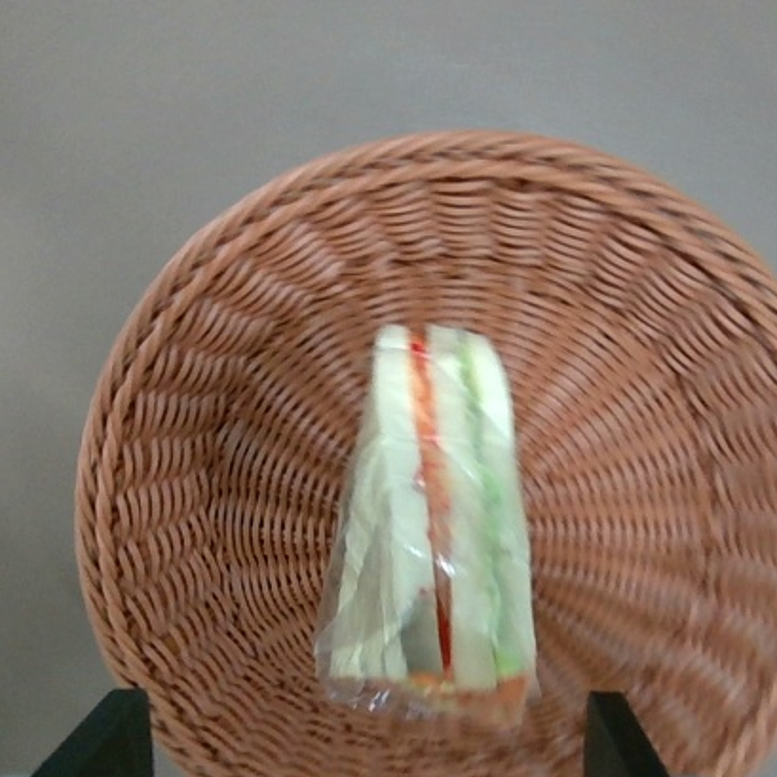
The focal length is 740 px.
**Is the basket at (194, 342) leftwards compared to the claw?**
yes

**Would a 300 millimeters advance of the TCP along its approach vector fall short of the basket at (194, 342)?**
no

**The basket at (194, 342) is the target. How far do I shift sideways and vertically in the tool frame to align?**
left by 78 millimeters / up by 79 millimeters

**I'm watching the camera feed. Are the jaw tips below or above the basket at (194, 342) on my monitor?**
below

